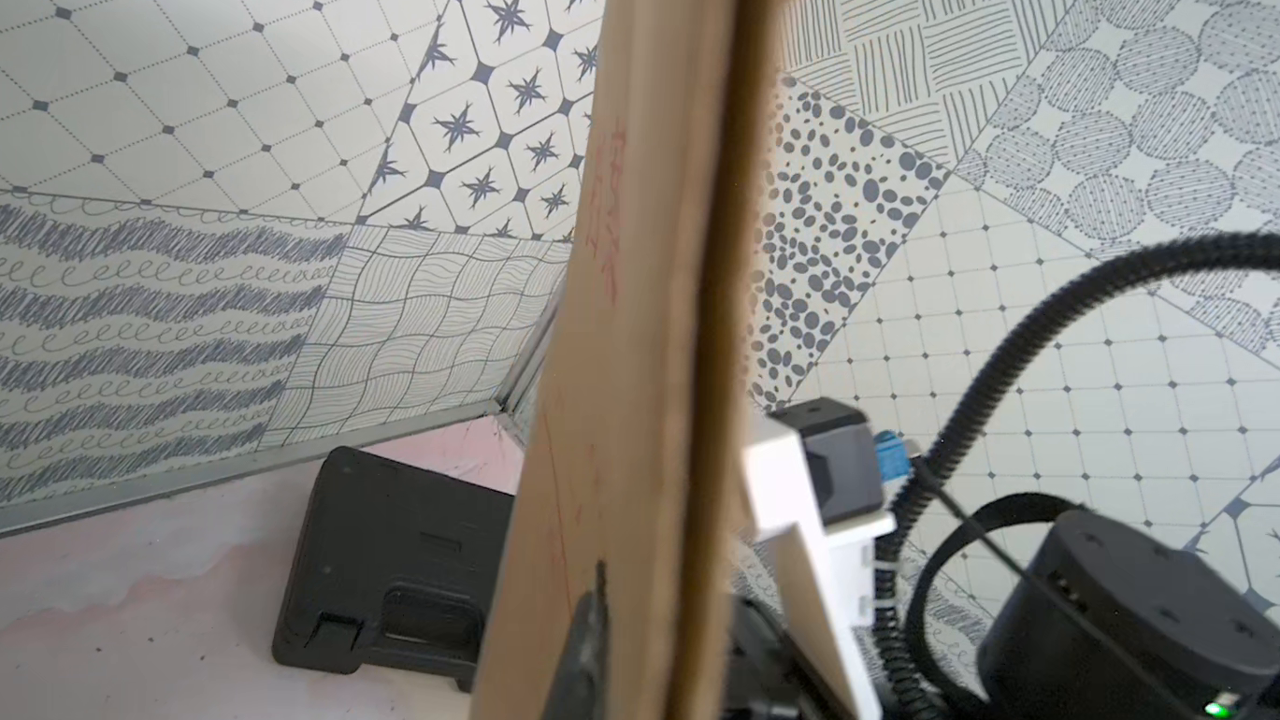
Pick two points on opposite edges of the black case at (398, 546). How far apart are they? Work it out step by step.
Actual size ≈ 17.7 cm
Endpoints: (372, 663), (417, 467)
Apparent size = √((417 - 372)² + (663 - 467)²) = 201 px
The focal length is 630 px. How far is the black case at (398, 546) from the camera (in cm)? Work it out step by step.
Distance = focal length · actual size / apparent size = 630 · 17.7 / 201 = 55.5 cm
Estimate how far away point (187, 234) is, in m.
0.48
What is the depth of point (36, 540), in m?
0.49
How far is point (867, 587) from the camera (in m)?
0.20
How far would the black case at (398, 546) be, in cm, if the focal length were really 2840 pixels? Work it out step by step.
Distance = focal length · actual size / apparent size = 2840 · 17.7 / 201 = 250.1 cm
